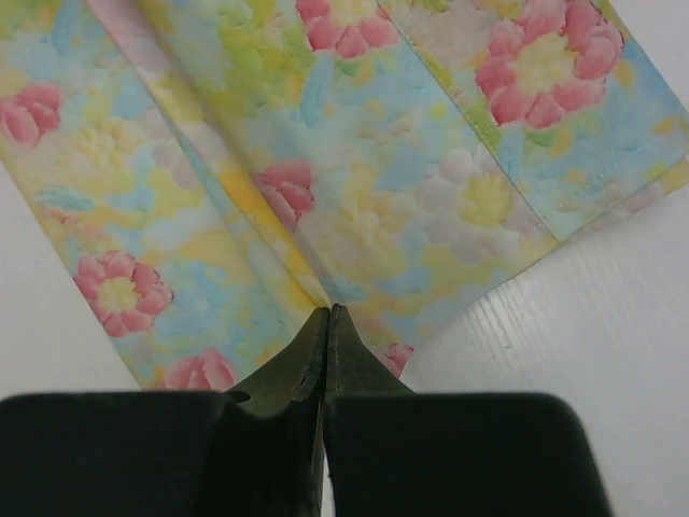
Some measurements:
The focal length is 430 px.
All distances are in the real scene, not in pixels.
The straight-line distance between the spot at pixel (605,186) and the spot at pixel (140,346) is 8.9 inches.
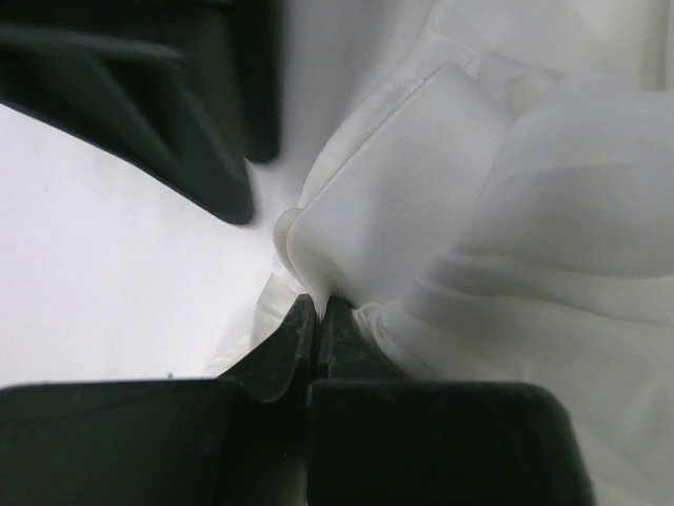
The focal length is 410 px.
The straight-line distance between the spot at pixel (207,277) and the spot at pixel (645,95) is 7.3 inches.
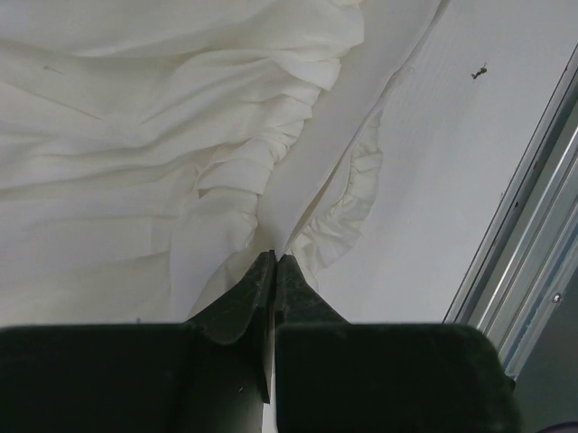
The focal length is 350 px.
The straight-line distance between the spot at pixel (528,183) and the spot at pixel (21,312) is 12.8 inches.
